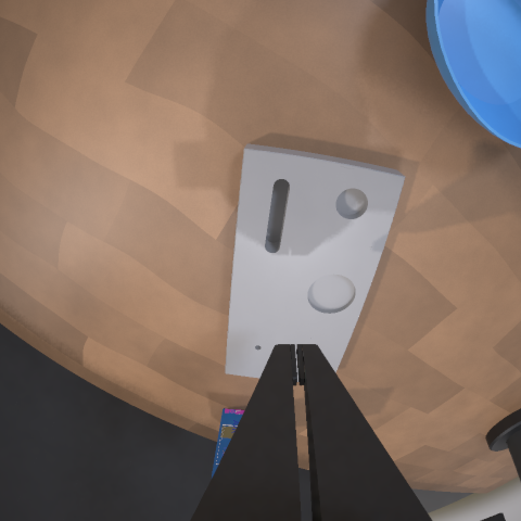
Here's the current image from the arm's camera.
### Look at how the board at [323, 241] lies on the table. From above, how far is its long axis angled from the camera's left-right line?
83 degrees

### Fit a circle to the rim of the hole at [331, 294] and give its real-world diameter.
1.1 inches

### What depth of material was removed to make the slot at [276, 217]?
0.5 inches

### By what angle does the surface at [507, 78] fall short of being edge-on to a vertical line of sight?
90 degrees

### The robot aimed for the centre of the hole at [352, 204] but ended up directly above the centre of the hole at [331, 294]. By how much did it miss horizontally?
2.2 inches

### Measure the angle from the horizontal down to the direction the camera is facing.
59 degrees

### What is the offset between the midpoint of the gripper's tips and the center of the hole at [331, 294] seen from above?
1.0 inches

